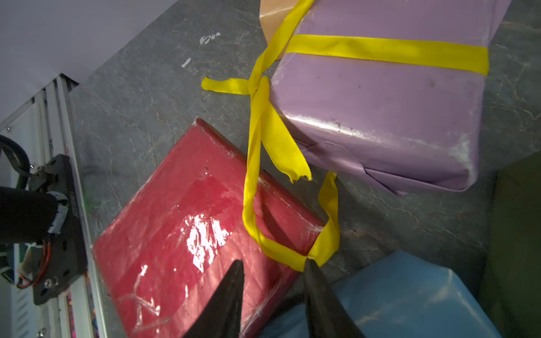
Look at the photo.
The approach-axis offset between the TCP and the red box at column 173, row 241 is 35 mm.
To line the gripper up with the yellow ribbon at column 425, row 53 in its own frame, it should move 98 mm right and 93 mm up.
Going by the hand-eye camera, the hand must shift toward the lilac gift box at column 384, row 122 up.
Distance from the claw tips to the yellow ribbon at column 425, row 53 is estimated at 156 mm.
